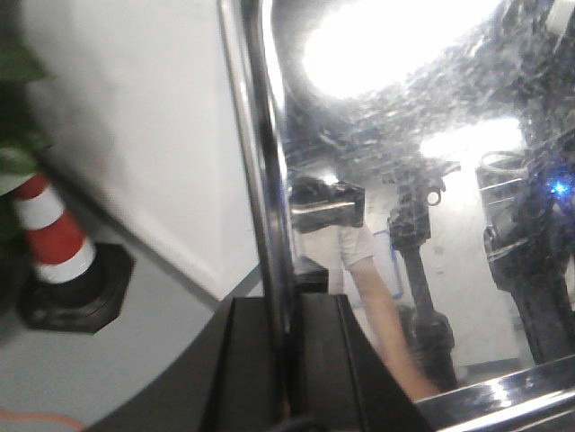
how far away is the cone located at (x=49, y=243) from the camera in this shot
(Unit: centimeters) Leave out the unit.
113.8

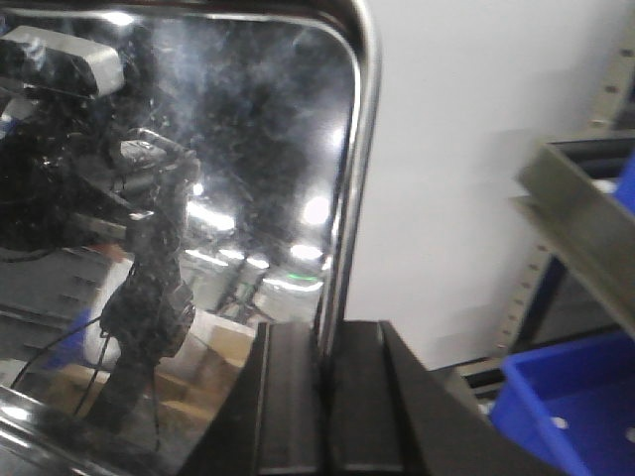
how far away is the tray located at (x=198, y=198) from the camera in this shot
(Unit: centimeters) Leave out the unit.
16.1

